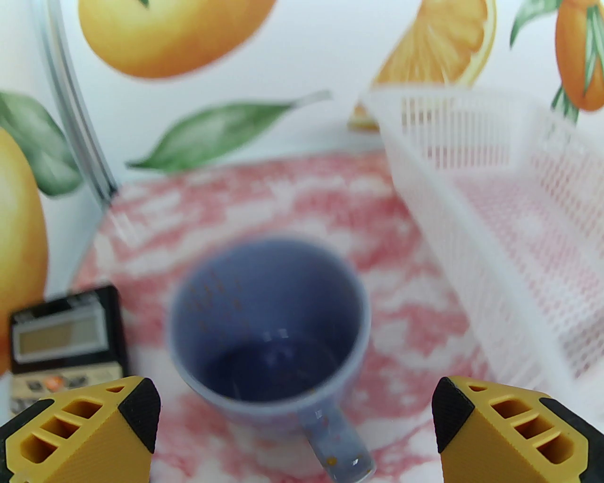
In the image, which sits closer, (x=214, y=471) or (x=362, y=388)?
(x=214, y=471)

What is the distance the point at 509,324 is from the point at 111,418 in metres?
0.17

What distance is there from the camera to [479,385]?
7.8 centimetres

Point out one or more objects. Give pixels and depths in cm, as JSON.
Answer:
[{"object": "blue mug", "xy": [264, 325], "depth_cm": 20.2}]

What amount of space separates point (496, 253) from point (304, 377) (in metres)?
0.14

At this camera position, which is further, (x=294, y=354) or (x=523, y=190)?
(x=523, y=190)

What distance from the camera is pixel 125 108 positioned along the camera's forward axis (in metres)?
0.37

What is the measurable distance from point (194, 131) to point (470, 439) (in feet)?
1.45

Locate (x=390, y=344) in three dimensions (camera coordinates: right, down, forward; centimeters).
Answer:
(6.8, 7.1, 20.9)

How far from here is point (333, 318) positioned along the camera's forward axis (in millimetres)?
174

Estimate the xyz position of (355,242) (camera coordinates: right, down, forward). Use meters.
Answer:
(0.055, -0.001, 0.283)

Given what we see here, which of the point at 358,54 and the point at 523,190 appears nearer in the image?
the point at 523,190

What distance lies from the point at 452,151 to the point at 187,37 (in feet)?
1.14

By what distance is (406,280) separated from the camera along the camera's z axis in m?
0.25

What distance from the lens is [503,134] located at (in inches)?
12.28

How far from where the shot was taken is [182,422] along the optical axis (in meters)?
0.18

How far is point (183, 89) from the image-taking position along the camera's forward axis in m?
0.36

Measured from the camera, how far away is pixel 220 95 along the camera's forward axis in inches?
14.78
